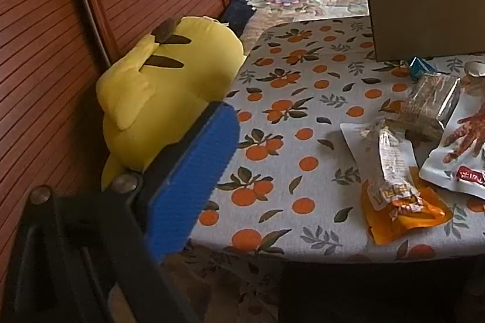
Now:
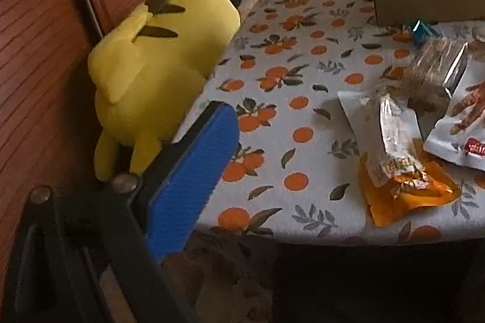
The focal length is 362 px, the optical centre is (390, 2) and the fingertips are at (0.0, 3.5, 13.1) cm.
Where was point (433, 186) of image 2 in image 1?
[427, 209]
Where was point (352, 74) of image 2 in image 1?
[353, 107]
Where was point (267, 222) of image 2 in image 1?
[277, 242]
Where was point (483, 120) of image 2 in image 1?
[473, 149]
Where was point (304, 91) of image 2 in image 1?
[309, 123]
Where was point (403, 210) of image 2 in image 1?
[400, 231]
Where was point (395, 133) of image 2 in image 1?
[393, 162]
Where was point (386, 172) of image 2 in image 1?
[385, 197]
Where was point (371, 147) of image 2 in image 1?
[372, 175]
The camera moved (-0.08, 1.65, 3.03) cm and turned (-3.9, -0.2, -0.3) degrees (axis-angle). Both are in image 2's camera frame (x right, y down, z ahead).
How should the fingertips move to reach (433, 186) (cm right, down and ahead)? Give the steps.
In image 1: (427, 209)
Lens distortion: too large to triangulate
Estimated depth ≈ 23.7 cm
Right of the camera ≈ 3.1 cm
Down from the camera ≈ 13.4 cm
Offset = (right, down, depth) - fingertips = (3.1, 13.4, 23.7) - (0.0, 3.5, 13.1) = (3.1, 9.9, 10.6) cm
If I closed now, would that point be between the fingertips? no
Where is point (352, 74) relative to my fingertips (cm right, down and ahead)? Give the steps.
In image 1: (353, 107)
Lens distortion: small
With the camera's turn undone = (353, 107) rotated by (3.9, 0.2, 0.3) degrees = (354, 81)
Disparity in y = 81 - 74 = 7 px, too small to triangulate
Estimated depth ≈ 39.3 cm
Right of the camera ≈ -4.3 cm
Down from the camera ≈ 8.0 cm
Offset = (right, down, depth) - fingertips = (-4.3, 8.0, 39.3) - (0.0, 3.5, 13.1) = (-4.3, 4.5, 26.2) cm
If I closed now, would that point be between the fingertips? no
